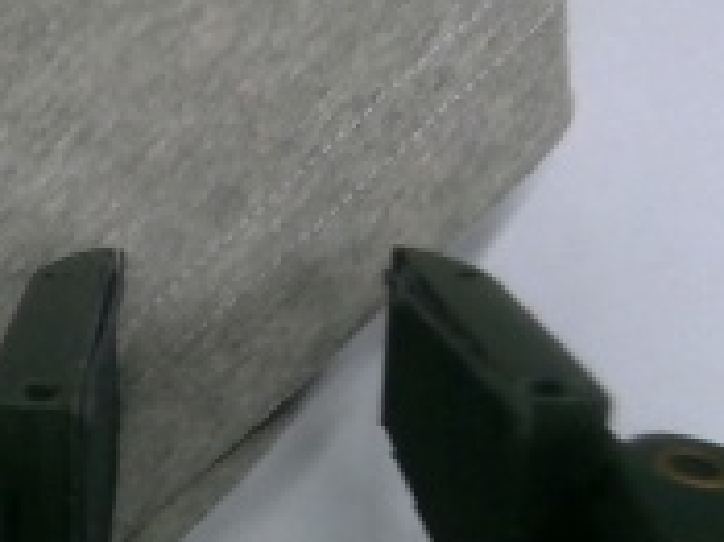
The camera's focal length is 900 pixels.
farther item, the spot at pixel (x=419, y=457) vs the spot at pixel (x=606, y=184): The spot at pixel (x=606, y=184)
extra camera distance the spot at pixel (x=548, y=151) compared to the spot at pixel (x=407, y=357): 52 mm
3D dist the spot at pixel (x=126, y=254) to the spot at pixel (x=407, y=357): 33 mm
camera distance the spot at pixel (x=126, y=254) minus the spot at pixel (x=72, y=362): 26 mm
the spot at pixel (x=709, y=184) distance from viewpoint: 160 mm
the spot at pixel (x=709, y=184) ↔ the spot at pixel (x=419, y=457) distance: 92 mm
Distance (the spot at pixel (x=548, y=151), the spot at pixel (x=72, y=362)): 91 mm
